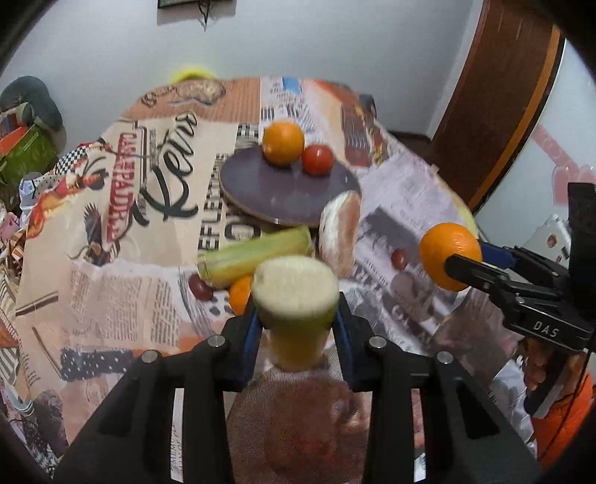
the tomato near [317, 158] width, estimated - 4.9cm
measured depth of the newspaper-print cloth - 21.0cm
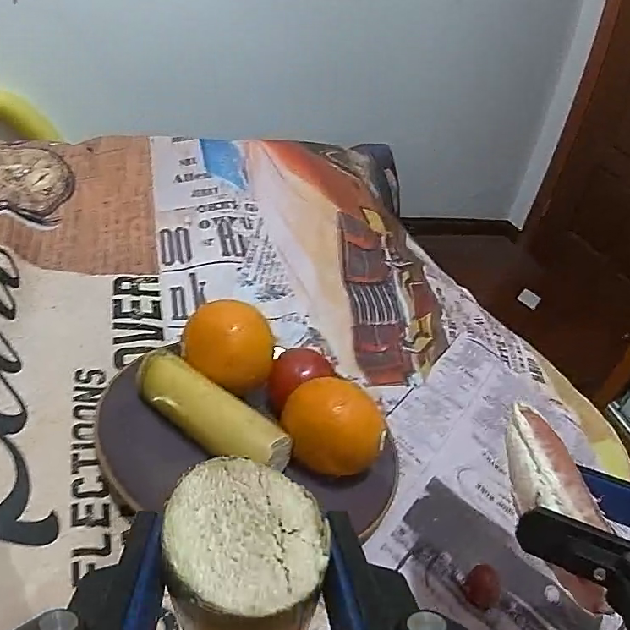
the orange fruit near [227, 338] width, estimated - 6.1cm
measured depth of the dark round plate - 30.4cm
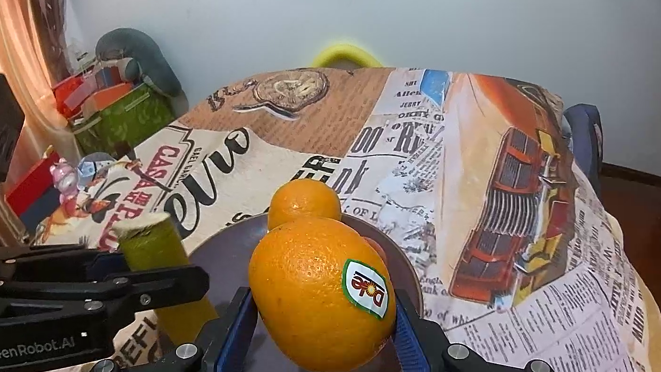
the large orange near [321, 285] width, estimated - 4.5cm
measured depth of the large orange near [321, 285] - 8.6cm
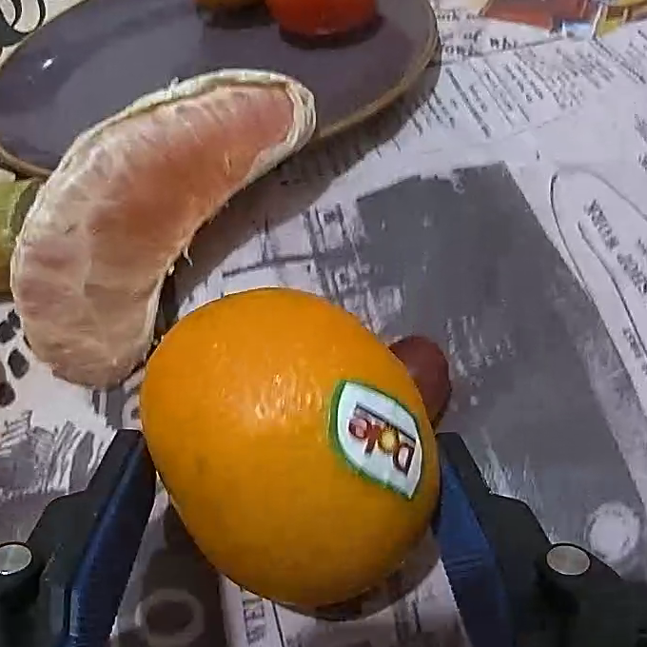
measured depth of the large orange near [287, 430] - 8.6cm
